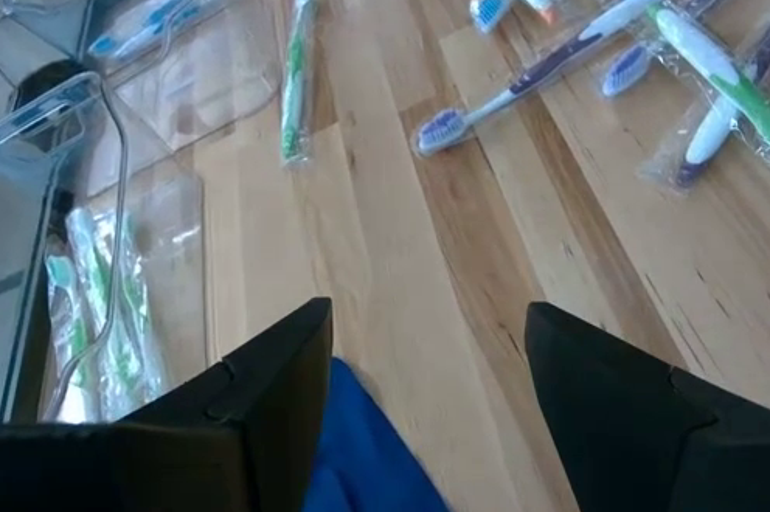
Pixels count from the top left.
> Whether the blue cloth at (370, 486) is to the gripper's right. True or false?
False
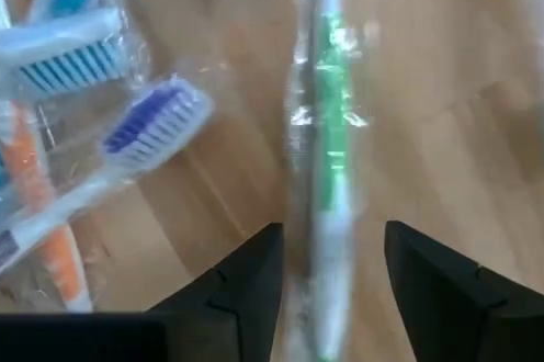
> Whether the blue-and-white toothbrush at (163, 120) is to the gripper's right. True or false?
False
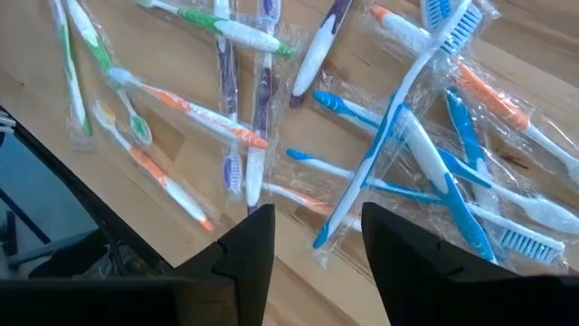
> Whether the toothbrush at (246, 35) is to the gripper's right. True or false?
False
